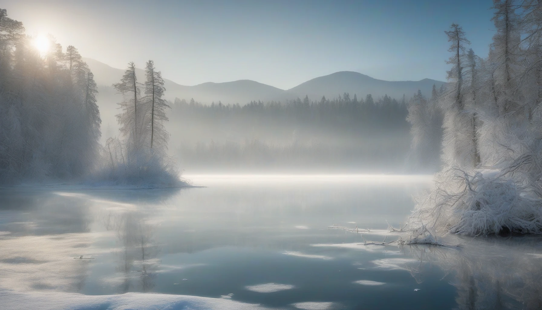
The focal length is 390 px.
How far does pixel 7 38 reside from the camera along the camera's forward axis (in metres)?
36.1

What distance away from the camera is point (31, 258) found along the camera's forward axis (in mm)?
8289

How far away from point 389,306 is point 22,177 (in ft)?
122

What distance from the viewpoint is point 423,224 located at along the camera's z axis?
10.7 metres

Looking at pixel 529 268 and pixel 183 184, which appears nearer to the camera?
pixel 529 268

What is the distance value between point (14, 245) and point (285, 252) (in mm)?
6695

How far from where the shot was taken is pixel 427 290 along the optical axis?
625 centimetres

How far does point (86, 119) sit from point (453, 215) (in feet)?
128

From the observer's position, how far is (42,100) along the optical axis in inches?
1443

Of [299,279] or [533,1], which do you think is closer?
[299,279]

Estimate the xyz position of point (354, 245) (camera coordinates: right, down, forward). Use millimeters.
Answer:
(2113, 2288, 9852)

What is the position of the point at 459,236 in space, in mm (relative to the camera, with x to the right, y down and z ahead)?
(5481, 2364, 11391)

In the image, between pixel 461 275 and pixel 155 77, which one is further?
pixel 155 77

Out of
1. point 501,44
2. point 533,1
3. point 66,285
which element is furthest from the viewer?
point 501,44

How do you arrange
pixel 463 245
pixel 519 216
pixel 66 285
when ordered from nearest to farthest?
pixel 66 285, pixel 463 245, pixel 519 216

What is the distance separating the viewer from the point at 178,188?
3400cm

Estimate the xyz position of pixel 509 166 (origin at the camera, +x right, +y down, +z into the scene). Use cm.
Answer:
(746, 37, 1222)

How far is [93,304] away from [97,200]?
18683 millimetres

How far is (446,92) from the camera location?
112 ft

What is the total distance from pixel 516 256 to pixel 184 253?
290 inches

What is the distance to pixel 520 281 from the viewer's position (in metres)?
6.67

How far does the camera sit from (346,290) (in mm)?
6285

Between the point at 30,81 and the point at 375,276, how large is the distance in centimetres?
3894
